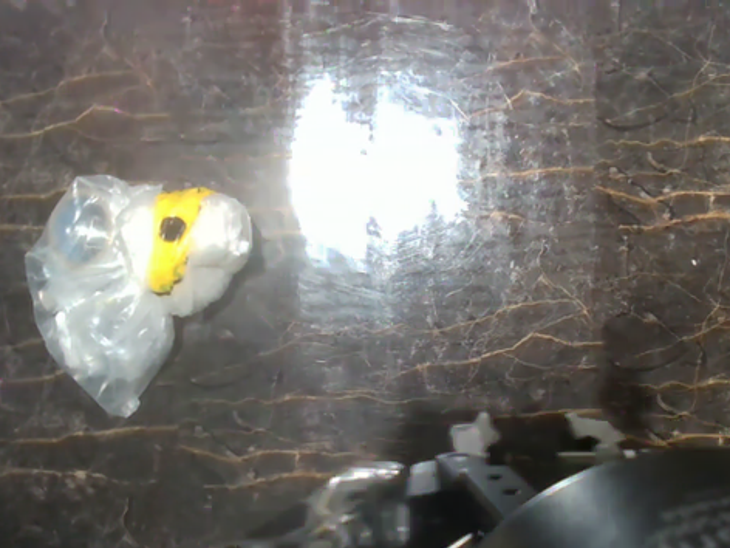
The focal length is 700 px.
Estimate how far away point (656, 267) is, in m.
0.422
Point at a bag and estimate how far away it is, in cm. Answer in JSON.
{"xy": [138, 254], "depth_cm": 36.4}
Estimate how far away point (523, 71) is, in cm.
42.2
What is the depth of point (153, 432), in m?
0.422
